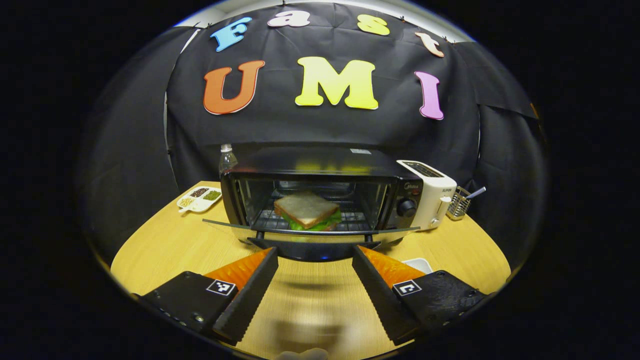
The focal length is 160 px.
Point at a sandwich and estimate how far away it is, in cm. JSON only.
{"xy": [310, 213], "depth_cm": 30.1}
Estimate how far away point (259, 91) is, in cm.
52.7
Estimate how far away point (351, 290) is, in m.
0.214
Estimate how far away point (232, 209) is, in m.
0.252
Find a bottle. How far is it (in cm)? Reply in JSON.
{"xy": [227, 158], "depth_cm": 36.5}
